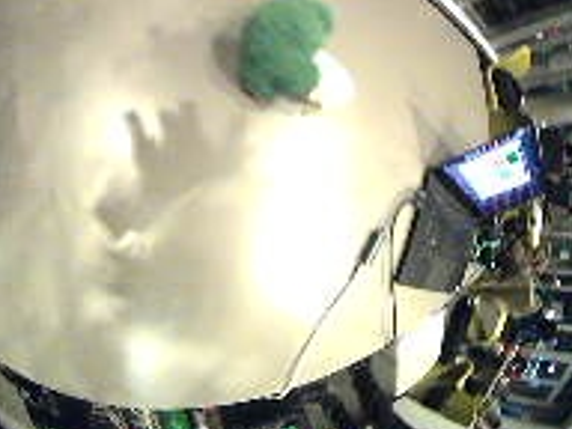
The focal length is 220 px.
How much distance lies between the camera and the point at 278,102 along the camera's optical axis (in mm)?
272

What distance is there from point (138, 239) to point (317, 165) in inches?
9.76

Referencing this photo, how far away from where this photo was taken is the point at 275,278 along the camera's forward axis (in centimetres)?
31.0

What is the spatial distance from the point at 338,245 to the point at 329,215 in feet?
0.171

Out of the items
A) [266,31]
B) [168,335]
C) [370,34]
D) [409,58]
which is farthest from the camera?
[409,58]

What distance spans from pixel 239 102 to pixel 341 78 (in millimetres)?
140

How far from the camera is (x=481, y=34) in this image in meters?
1.367

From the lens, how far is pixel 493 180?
1.283ft

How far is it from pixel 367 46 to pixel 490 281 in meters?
1.498

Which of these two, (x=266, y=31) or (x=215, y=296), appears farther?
(x=215, y=296)

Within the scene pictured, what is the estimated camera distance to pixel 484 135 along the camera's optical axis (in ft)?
1.983

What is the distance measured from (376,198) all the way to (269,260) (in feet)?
0.693

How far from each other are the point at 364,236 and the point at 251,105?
276 millimetres

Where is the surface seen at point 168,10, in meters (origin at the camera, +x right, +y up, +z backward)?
(-0.161, 0.244, -0.185)

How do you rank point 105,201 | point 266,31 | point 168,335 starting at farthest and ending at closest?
1. point 168,335
2. point 105,201
3. point 266,31

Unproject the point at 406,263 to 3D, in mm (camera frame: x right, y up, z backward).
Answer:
(233, -107, -411)

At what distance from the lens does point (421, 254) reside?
431 millimetres

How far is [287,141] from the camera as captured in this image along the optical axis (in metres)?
0.286

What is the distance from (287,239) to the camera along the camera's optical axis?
1.011 feet

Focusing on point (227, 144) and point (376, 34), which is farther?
point (376, 34)

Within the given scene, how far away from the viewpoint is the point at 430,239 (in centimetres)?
44.0

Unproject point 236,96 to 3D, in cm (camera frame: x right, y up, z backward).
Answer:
(-6.4, 14.3, -24.8)

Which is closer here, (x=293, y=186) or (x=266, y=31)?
(x=266, y=31)
